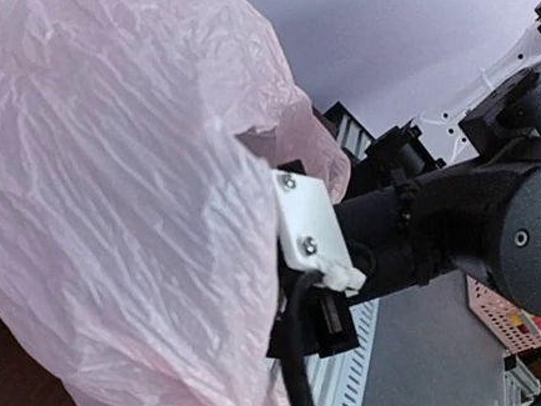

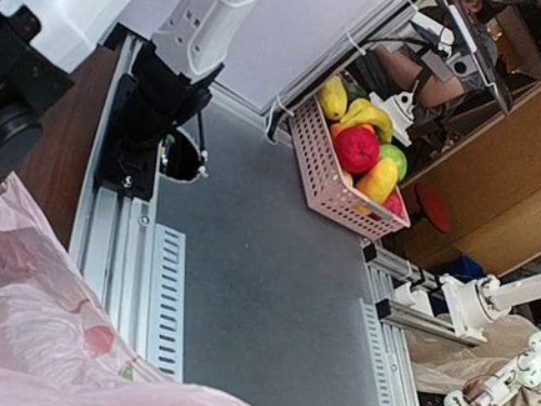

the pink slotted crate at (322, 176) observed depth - 0.67 m
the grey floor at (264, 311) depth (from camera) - 0.49 m
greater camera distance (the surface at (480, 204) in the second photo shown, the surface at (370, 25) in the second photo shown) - The surface at (480, 204) in the second photo shown
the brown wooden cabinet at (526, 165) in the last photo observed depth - 2.10 m
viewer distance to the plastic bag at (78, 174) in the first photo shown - 0.09 m
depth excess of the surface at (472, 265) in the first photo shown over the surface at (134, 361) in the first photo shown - 0.08 m
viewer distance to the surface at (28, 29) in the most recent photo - 0.12 m
